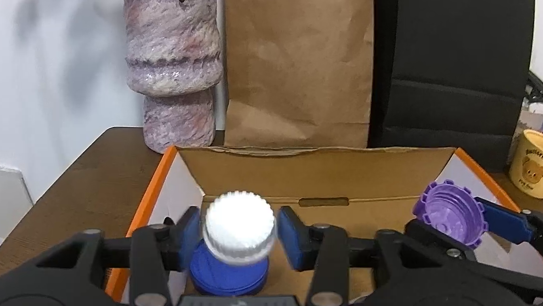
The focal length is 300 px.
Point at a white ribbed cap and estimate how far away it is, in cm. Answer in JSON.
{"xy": [240, 222], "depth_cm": 14.0}
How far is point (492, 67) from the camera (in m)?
0.30
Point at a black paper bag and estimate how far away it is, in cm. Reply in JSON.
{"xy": [453, 9], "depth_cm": 28.4}
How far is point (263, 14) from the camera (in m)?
0.38
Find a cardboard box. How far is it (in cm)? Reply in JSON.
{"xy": [363, 192], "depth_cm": 31.8}
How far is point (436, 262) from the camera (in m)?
0.07
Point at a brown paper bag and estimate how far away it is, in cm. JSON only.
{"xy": [298, 20], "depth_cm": 36.4}
